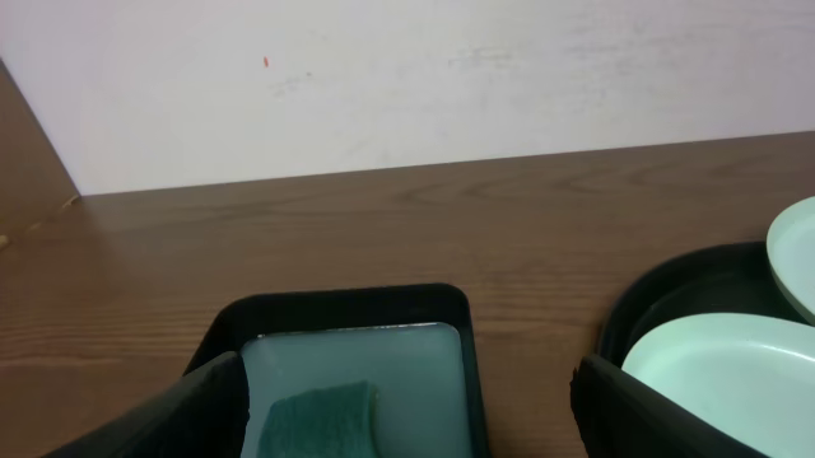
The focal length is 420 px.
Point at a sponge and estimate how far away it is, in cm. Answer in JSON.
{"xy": [320, 420], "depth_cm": 24.5}
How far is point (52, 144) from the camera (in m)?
0.609
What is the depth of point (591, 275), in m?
0.370
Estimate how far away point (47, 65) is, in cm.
54.9
